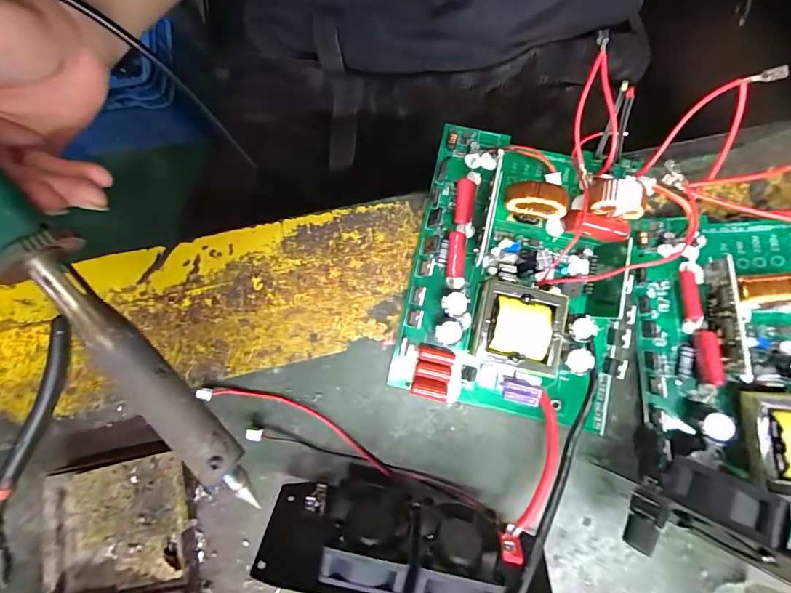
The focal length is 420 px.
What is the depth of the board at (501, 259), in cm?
24.4
